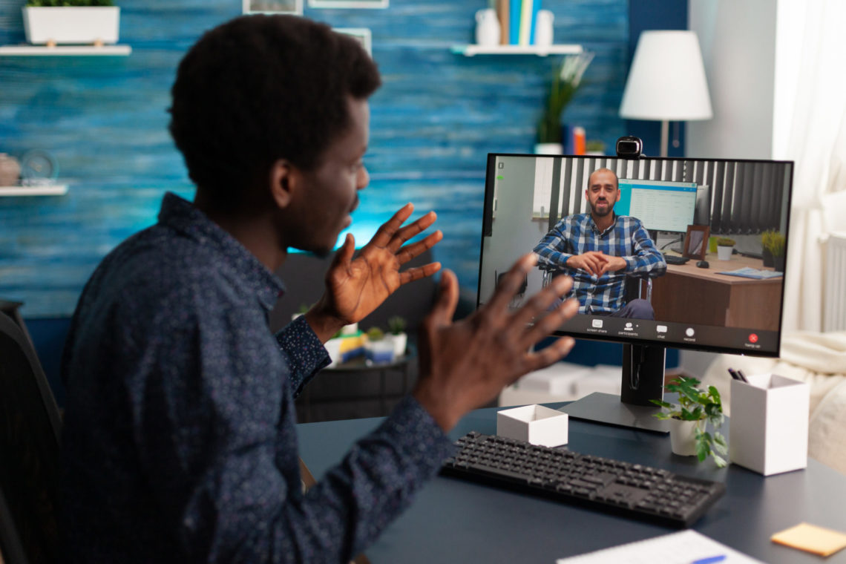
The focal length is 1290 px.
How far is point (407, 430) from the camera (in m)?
1.60
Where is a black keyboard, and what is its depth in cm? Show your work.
Pixel: (583, 479)
Opposite edges: (448, 459), (712, 502)
Apparent size = sqrt((712 - 448)**2 + (502 - 459)**2) = 267 px
Physical size ~ 38.9 cm
Distance = focal length * physical size / apparent size = 1290 * 38.9 / 267 = 187.9 cm
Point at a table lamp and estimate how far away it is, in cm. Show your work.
Pixel: (666, 81)
Opposite edges: (660, 156), (671, 30)
Apparent size = sqrt((671 - 660)**2 + (156 - 30)**2) = 126 px
Physical size ~ 41.1 cm
Distance = focal length * physical size / apparent size = 1290 * 41.1 / 126 = 420.8 cm
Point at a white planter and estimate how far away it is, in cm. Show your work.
Pixel: (72, 24)
Opposite edges: (24, 25), (119, 24)
Apparent size = sqrt((119 - 24)**2 + (25 - 24)**2) = 95 px
Physical size ~ 29.3 cm
Distance = focal length * physical size / apparent size = 1290 * 29.3 / 95 = 397.9 cm
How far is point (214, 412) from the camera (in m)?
1.52
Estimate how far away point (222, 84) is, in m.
1.60
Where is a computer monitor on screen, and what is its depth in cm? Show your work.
Pixel: (675, 289)
Opposite edges: (484, 214), (781, 296)
Apparent size = sqrt((781 - 484)**2 + (296 - 214)**2) = 308 px
Physical size ~ 51.7 cm
Distance = focal length * physical size / apparent size = 1290 * 51.7 / 308 = 216.5 cm
